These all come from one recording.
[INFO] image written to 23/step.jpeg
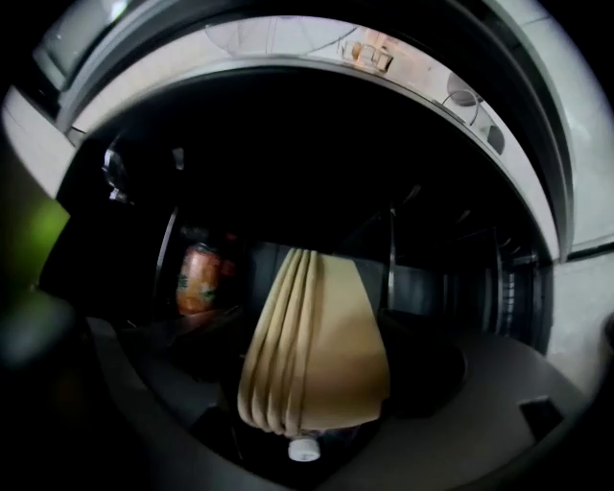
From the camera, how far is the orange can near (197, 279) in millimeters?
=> 178 mm
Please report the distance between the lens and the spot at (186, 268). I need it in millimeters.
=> 176 mm
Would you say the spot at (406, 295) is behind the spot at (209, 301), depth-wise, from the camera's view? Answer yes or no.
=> yes
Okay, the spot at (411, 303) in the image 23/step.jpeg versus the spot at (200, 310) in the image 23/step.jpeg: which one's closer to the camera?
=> the spot at (200, 310) in the image 23/step.jpeg
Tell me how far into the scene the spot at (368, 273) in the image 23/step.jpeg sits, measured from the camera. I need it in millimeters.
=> 282 mm
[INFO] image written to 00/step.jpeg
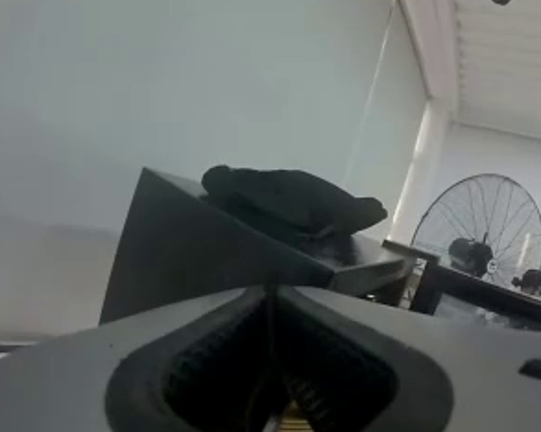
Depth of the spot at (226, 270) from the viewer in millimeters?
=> 259 mm
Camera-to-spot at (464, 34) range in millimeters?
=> 1770 mm
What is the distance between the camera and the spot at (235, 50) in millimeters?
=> 679 mm
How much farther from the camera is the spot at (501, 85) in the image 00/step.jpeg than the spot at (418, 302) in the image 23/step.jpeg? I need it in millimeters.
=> 1949 mm
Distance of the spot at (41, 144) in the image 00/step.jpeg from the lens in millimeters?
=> 436 mm
